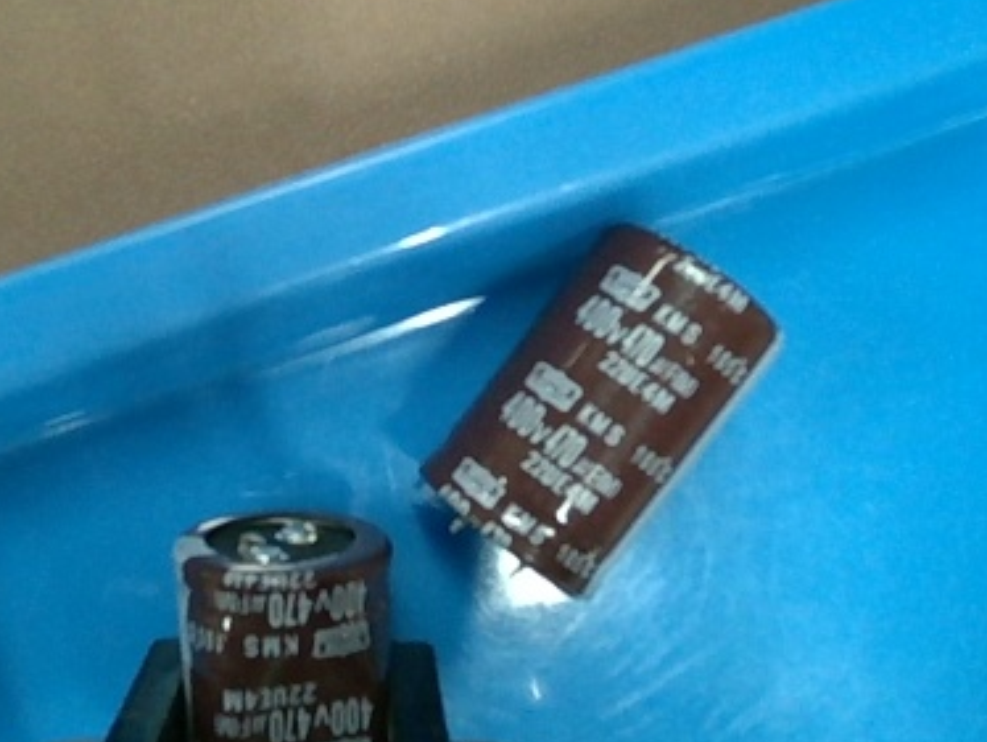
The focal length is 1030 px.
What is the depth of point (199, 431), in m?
0.155
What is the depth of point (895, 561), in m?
0.170
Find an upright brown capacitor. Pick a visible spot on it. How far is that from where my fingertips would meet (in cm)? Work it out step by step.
Where the fingertips would meet: pixel (289, 736), depth ≈ 16.4 cm
Upright brown capacitor: pixel (281, 722), depth ≈ 12.8 cm
Ahead = object depth - fingertip depth = 12.8 - 16.4 = -3.6 cm
Right of the fingertips ≈ 0.1 cm
Down from the fingertips ≈ -1.6 cm
Total distance = √(ahead² + right² + down²) = √((-3.6)² + 0.1² + (-1.6)²) = 3.9 cm
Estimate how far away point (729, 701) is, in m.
0.170
